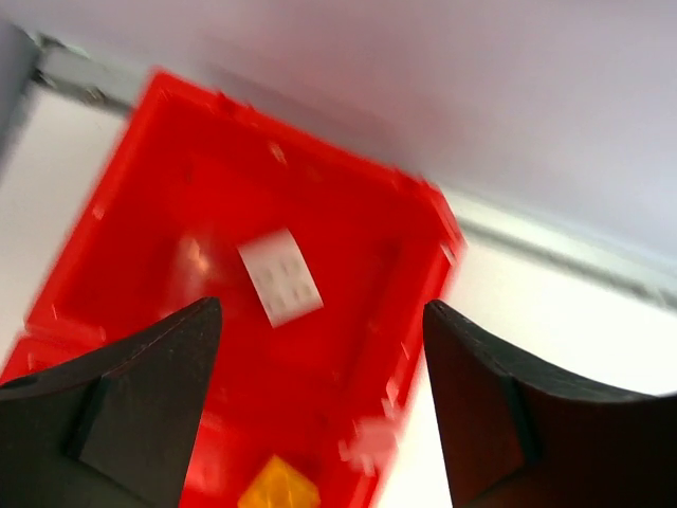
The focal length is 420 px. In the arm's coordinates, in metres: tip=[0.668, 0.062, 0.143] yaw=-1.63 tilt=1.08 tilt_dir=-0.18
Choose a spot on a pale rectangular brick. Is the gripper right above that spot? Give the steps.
Pale rectangular brick: pixel (279, 277)
Going straight down, the gripper lands at: (287, 319)
Offset right in the picture ≈ -0.007 m
Offset up in the picture ≈ 0.023 m
Picture right, in the arm's axes = (cos(yaw), sin(yaw)) = (cos(-1.63), sin(-1.63)) = (-0.059, -0.998)
Picture up, in the arm's axes = (-sin(yaw), cos(yaw)) = (0.998, -0.059)
Move = offset right × picture right + offset up × picture up = -0.007 × (-0.059, -0.998) + 0.023 × (0.998, -0.059) = (0.023, 0.006) m
New position = tip + move = (0.668, 0.062) + (0.023, 0.006) = (0.691, 0.068) m
Distance to move = √(0.023² + 0.006²) = 0.024 m
Lined up (within 0.02 m)? 0.024 ≥ 0.02, so no
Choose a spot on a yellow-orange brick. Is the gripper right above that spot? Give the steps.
Yellow-orange brick: pixel (277, 488)
Going straight down, the gripper lands at: (287, 319)
Offset right in the picture ≈ -0.005 m
Offset up in the picture ≈ -0.090 m
Picture right, in the arm's axes = (cos(yaw), sin(yaw)) = (cos(-1.63), sin(-1.63)) = (-0.059, -0.998)
Picture up, in the arm's axes = (-sin(yaw), cos(yaw)) = (0.998, -0.059)
Move = offset right × picture right + offset up × picture up = -0.005 × (-0.059, -0.998) + (-0.090) × (0.998, -0.059) = (-0.090, 0.010) m
New position = tip + move = (0.668, 0.062) + (-0.090, 0.010) = (0.578, 0.072) m
Distance to move = √((-0.090)² + 0.010²) = 0.091 m
Lined up (within 0.02 m)? 0.091 ≥ 0.02, so no
